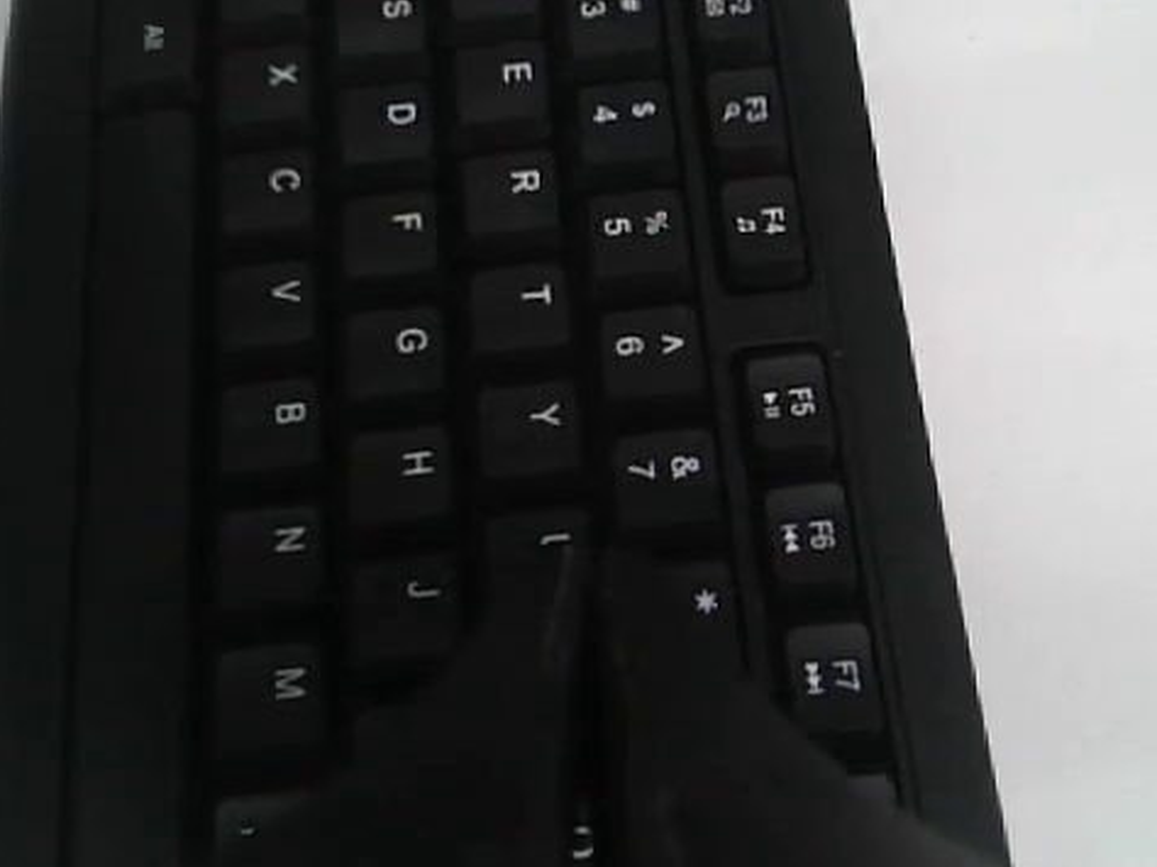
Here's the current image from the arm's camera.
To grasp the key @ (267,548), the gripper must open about 15 millimeters.
